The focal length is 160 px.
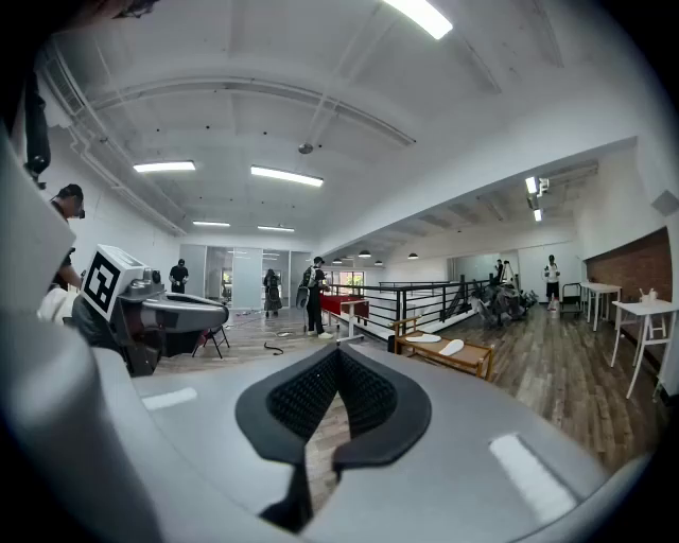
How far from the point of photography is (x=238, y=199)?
4395mm

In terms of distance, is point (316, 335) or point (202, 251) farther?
point (202, 251)

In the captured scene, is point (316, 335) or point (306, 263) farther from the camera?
point (306, 263)

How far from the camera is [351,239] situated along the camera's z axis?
4.043 meters

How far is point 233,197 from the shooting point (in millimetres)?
4234

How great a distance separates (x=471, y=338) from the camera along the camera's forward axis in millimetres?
2269

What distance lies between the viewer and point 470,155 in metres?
1.370

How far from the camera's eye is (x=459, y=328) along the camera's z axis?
2.946 metres

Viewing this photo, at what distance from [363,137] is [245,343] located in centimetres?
420.5

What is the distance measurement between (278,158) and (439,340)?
3905 mm

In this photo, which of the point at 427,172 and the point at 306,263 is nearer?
the point at 427,172

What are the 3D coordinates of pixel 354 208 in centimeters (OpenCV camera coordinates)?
(37.2, -144.1, 394.3)

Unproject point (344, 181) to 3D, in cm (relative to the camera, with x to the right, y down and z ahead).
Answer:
(10.2, -214.5, 386.2)

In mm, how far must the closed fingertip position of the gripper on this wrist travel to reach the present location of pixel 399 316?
2799

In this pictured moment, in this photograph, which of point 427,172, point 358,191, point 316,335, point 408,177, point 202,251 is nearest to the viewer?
point 427,172

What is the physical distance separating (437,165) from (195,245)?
23.794ft

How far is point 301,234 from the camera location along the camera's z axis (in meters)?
6.305

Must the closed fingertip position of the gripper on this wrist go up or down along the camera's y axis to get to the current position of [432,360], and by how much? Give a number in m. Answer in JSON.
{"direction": "down", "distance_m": 0.764}

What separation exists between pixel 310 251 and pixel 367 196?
3.585 meters

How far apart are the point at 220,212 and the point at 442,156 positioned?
22.310ft

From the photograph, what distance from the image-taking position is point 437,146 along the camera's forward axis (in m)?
1.764

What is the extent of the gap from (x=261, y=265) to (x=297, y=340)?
389.9 cm

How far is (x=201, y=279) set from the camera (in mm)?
4616

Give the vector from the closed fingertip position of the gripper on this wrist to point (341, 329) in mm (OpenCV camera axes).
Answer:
(25, 1420, 3374)

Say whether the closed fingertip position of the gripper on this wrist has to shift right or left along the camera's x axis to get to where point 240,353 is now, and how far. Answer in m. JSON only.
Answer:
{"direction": "left", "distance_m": 1.526}

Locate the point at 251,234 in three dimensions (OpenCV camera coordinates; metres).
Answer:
(-3.349, -1.130, 5.558)

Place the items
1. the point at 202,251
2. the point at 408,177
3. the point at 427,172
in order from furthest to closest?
the point at 202,251 → the point at 408,177 → the point at 427,172
